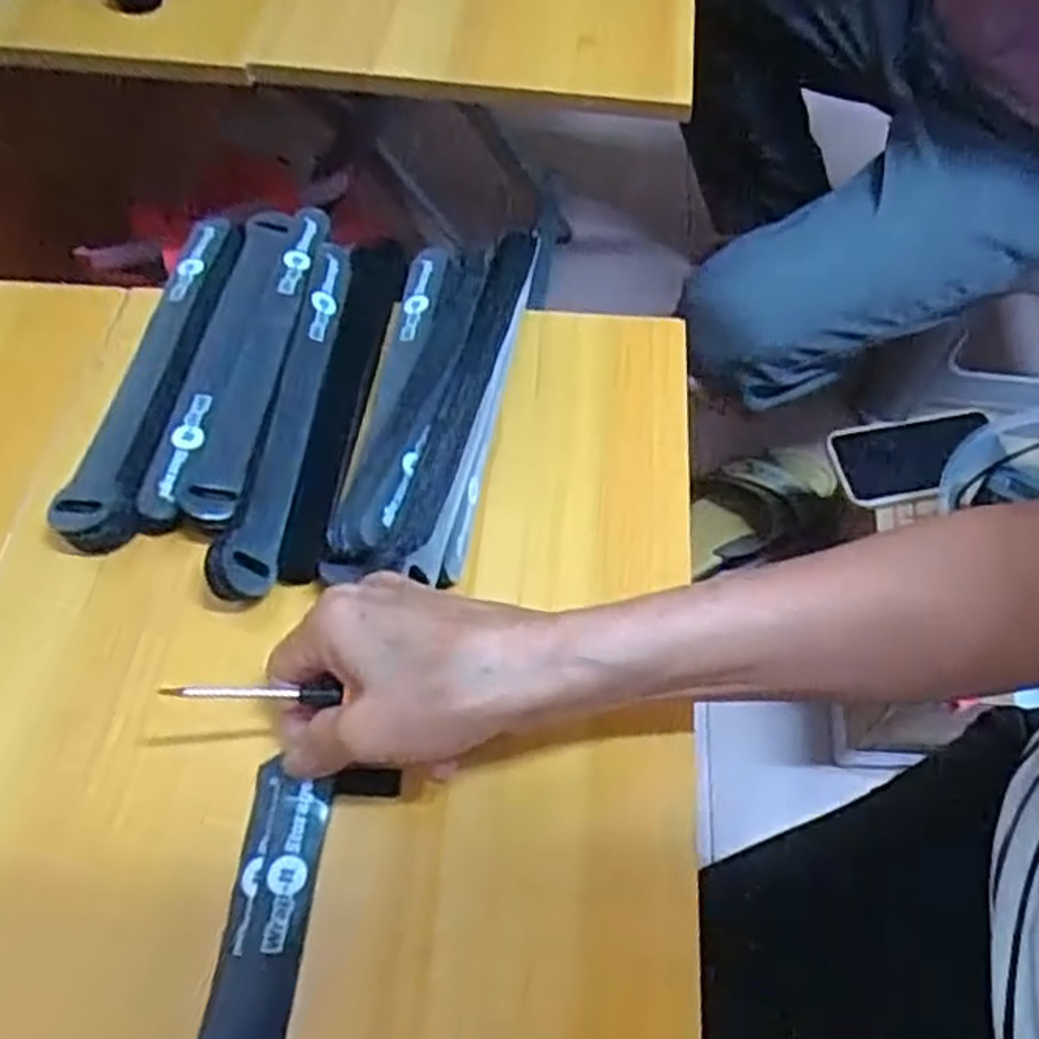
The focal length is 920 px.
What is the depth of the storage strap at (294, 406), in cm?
43.4
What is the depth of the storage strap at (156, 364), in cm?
44.2
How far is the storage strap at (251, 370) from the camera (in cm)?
45.2
